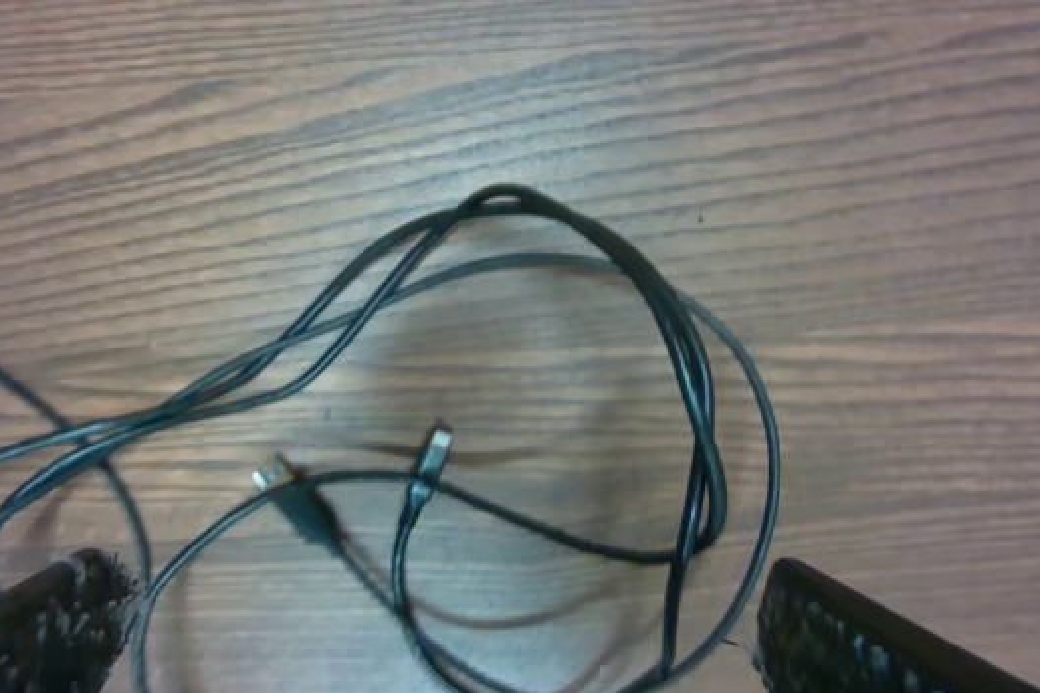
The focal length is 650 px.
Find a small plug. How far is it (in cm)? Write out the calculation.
Position in the image: (302, 503)
Edges: (268, 467), (341, 548)
Size in the image = sqrt((341 - 268)**2 + (548 - 467)**2) = 109 px
Actual size ~ 4.6 cm
Distance = focal length * actual size / size in the image = 650 * 4.6 / 109 = 27.4 cm
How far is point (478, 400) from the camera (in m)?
0.27
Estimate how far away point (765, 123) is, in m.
0.26
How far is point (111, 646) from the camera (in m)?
0.09
